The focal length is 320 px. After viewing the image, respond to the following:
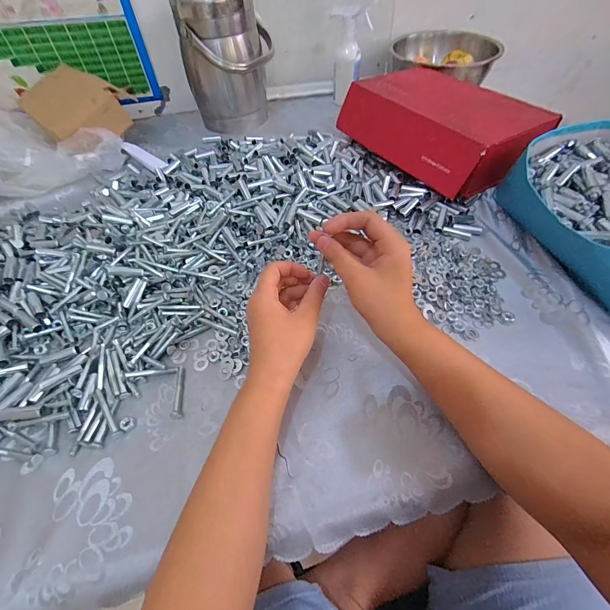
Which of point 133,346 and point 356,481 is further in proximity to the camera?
point 133,346

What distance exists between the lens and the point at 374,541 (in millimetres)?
451

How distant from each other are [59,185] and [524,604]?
901mm

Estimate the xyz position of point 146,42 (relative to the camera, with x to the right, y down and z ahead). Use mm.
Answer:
(-346, -570, 696)

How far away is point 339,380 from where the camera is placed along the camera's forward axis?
338mm

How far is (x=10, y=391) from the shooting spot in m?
0.338

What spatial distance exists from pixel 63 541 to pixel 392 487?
0.279 m

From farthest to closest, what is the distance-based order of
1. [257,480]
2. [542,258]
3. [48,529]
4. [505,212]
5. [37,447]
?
[505,212] → [542,258] → [37,447] → [48,529] → [257,480]

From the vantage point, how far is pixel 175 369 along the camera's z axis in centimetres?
35.6

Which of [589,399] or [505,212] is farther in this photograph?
[505,212]

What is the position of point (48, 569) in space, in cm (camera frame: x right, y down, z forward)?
(-20.5, 21.1, 25.5)

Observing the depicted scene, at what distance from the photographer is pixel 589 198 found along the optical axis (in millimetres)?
388

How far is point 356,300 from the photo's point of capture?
0.286 metres

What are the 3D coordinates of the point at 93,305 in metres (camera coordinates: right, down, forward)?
(-0.275, 0.000, 0.415)

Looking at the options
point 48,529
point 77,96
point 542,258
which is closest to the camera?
point 48,529

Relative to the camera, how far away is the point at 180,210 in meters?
0.490

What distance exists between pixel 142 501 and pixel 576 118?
59.10 inches

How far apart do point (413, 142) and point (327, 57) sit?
47.5 cm

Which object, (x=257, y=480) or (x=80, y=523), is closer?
(x=257, y=480)

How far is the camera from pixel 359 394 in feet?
1.074

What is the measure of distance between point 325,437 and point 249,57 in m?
0.709

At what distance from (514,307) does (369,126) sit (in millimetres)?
393

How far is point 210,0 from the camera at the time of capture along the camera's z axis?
55.9cm
